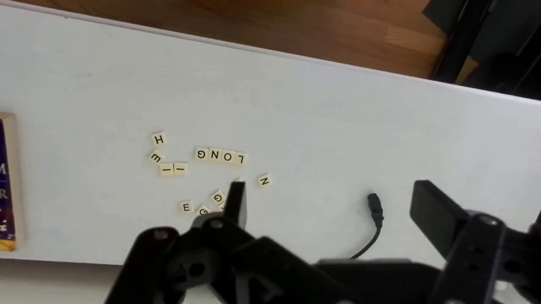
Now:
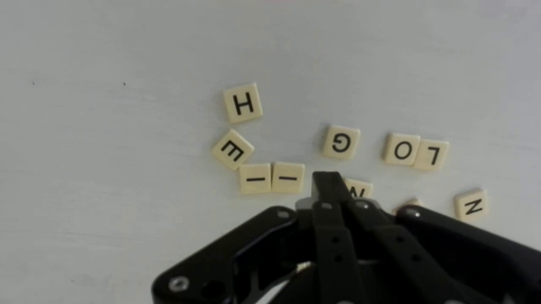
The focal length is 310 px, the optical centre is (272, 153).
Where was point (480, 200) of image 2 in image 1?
[267, 178]
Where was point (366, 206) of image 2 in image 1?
on the gripper
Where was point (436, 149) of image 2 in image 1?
[242, 156]
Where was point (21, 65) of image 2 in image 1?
[70, 126]
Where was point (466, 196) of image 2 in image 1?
[260, 177]
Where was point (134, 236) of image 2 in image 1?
[113, 196]
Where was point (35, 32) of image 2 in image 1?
[76, 114]
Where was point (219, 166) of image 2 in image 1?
[150, 165]
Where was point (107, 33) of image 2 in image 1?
[103, 114]
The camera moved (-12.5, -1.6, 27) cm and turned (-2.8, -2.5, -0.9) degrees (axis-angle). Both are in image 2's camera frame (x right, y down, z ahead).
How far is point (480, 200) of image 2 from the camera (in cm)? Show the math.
Same point in image 1: (267, 178)
Lens distortion: small
Corrected for the turn = (267, 178) rotated by (2.8, 2.5, 0.9) degrees = (280, 163)
Parallax in x = 280 - 480 = -200 px
Pixels from centre = 280 - 272 = 8 px
Depth = (focal length * move right - pixels from centre * move ahead) / parallax = (310 * (-12.5) - 8 * 27) / (-200) = (-3875 - 216) / (-200) = -4091 / (-200) = 20.5 cm
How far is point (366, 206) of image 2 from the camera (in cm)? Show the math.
Same point in image 1: it moves with the camera, so can't triangulate
Depth ~ 12.7 cm
